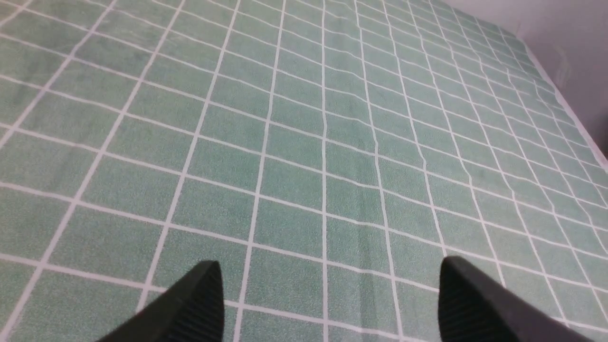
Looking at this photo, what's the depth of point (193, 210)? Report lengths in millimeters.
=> 258
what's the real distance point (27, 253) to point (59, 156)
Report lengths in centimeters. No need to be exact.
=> 7
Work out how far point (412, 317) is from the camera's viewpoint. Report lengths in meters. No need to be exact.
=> 0.26
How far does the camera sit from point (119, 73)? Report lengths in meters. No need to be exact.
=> 0.31
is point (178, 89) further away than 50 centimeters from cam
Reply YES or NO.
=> NO.
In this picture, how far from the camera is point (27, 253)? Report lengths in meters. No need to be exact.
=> 0.21
